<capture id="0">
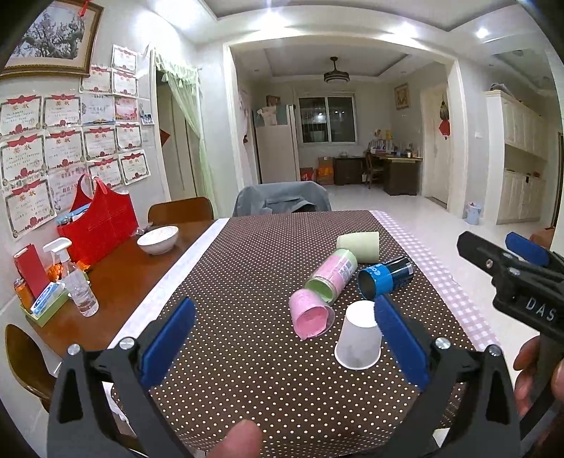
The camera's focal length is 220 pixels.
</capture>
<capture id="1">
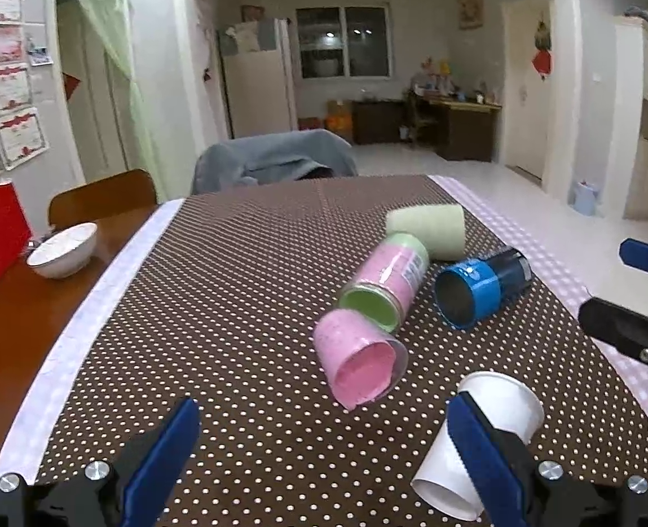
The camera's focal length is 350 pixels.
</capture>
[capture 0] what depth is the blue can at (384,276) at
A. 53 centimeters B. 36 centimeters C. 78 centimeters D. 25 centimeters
B.
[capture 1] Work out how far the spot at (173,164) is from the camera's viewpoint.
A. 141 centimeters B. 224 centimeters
B.
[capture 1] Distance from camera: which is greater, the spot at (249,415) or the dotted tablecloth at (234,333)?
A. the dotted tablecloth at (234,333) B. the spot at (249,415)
A.
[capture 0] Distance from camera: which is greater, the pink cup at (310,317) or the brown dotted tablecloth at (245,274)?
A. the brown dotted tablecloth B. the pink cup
A.
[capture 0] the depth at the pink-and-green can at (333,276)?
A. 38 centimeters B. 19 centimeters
A.
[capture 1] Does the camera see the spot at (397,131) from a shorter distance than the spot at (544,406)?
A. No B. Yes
A.
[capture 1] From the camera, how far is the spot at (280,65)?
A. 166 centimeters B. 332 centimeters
B.
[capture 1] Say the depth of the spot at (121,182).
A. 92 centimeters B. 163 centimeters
A.
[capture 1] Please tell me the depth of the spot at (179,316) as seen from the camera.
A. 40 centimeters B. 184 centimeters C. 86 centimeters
A.
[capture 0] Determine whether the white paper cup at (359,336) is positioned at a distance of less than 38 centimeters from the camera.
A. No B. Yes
B.
